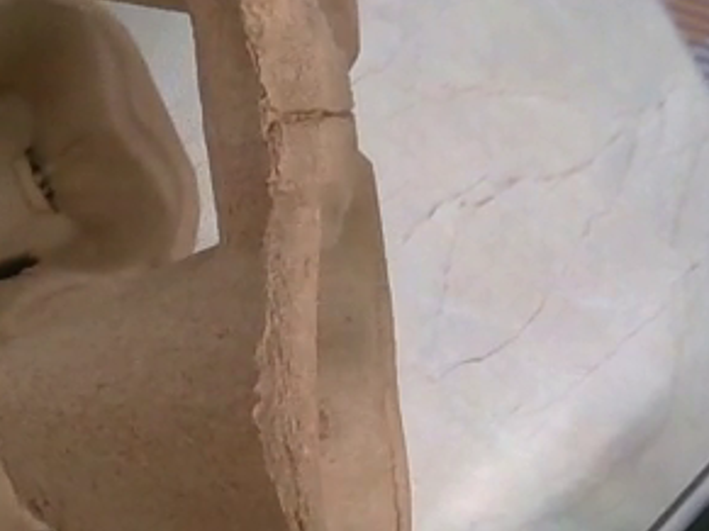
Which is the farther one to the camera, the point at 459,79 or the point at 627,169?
the point at 627,169

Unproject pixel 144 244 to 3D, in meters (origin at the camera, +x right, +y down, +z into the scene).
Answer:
(-0.060, -0.006, 0.274)

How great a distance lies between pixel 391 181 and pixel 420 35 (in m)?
0.08

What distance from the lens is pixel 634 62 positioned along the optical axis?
0.52 meters

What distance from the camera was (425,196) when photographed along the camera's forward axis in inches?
16.87

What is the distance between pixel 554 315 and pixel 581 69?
134 millimetres

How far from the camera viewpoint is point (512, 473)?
0.41 meters

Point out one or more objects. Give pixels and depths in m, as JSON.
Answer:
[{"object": "brown moulded-pulp cup carrier", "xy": [176, 390], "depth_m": 0.112}]

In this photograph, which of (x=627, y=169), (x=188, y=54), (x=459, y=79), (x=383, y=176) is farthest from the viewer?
(x=627, y=169)

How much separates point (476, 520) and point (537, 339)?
0.294ft

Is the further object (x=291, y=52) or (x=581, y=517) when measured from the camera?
(x=581, y=517)

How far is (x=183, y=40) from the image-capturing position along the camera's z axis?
1.269ft

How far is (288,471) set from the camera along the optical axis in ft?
0.30

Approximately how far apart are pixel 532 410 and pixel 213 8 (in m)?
0.35

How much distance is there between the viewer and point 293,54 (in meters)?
0.10

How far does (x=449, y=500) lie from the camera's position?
395mm

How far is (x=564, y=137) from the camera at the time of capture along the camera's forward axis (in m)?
0.48

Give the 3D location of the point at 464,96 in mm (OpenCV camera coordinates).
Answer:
(51, -79, 454)
